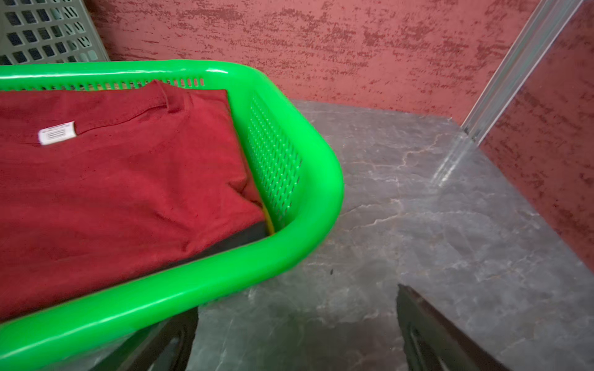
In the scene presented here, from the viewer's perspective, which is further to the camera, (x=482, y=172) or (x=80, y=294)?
(x=482, y=172)

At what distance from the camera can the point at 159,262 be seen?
115 mm

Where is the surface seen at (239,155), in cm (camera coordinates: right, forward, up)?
(-5.6, 21.6, 2.7)

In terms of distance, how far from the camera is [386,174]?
28.8cm

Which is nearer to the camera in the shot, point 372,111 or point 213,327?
point 213,327

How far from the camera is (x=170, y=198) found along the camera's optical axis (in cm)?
17.3

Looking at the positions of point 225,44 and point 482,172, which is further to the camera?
point 225,44

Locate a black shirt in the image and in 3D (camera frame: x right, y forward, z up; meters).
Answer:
[237, 238], at (-0.034, 0.127, -0.032)

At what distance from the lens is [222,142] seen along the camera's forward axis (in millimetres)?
228

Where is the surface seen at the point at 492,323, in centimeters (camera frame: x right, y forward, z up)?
(15.8, 16.4, -10.4)

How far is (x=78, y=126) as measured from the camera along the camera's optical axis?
0.692 ft

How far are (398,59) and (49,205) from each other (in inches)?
20.15

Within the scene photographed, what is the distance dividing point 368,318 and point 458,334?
0.365 ft

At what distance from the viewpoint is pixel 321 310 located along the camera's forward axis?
0.16 meters

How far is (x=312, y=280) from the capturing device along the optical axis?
0.18 meters

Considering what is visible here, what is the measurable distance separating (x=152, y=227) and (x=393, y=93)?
0.47 metres

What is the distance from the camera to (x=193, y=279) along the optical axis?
0.08m

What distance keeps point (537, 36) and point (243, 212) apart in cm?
51.4
